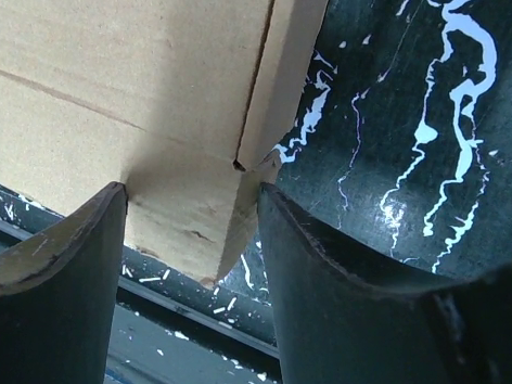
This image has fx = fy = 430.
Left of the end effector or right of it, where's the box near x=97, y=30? left
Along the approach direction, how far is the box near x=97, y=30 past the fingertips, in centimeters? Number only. 3.5
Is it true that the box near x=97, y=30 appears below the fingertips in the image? no
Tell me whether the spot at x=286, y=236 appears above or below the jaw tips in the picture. below
